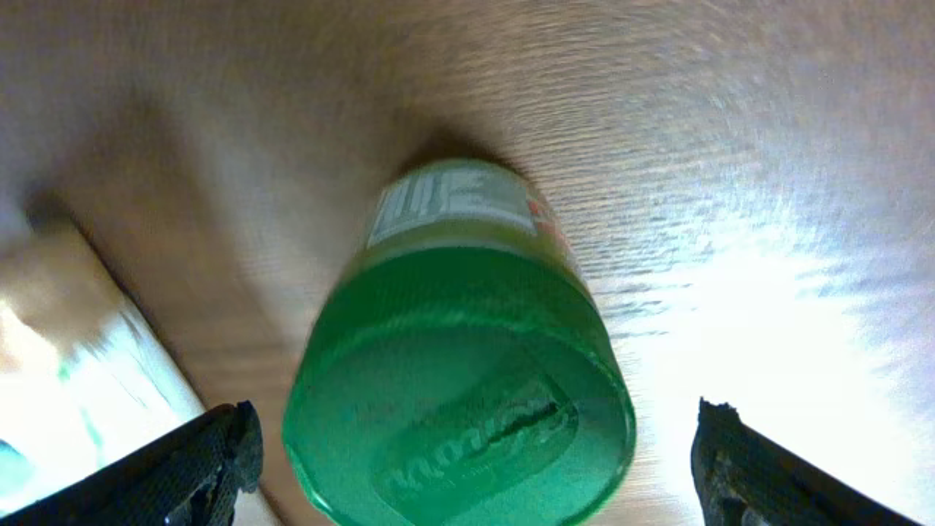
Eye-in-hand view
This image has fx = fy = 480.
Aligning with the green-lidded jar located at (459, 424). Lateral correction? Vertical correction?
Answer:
Left: 0 millimetres, then up: 9 millimetres.
